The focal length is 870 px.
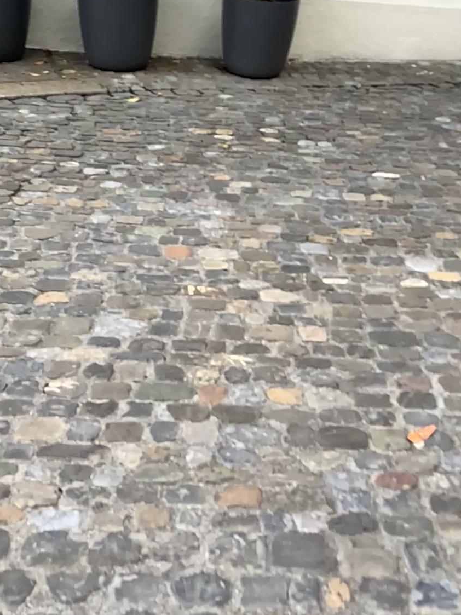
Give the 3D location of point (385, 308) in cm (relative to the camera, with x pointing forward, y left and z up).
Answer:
(284, -51, 0)

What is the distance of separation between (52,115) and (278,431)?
3028 millimetres

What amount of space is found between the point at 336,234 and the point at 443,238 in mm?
432

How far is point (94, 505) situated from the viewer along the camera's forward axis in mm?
1943

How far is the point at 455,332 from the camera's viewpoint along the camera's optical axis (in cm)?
272

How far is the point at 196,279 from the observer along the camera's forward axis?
2.95 meters

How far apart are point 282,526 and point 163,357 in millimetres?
744

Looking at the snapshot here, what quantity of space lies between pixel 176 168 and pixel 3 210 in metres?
0.88

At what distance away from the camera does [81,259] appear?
3.05 m

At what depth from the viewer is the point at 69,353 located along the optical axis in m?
2.49

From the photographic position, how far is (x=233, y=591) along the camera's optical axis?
173 cm

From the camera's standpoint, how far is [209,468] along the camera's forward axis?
6.78 ft

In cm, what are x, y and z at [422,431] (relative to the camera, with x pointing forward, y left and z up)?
(224, -49, -32)

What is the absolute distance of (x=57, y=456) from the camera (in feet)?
6.84

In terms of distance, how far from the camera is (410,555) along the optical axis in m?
1.84

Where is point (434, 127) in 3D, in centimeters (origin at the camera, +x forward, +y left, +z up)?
(487, -118, 103)
